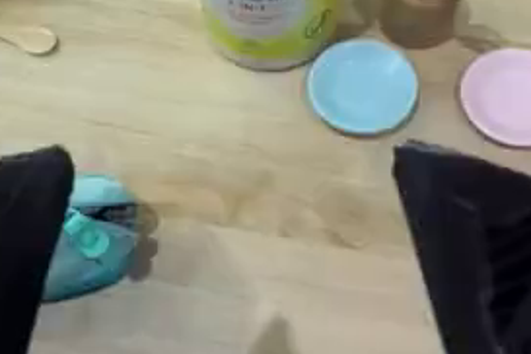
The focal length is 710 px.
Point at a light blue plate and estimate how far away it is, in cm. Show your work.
Position in the image: (360, 80)
Endpoints: (308, 87), (417, 87)
Span in pixels = 417 - 308 = 109 px
True span ≈ 7.9 cm
Depth = focal length · true span / span in pixels = 710 · 7.9 / 109 = 51.5 cm
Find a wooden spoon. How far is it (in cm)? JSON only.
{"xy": [32, 39], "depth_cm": 58.7}
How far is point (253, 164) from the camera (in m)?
0.520
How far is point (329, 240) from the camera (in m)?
0.489
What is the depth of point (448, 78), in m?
0.537
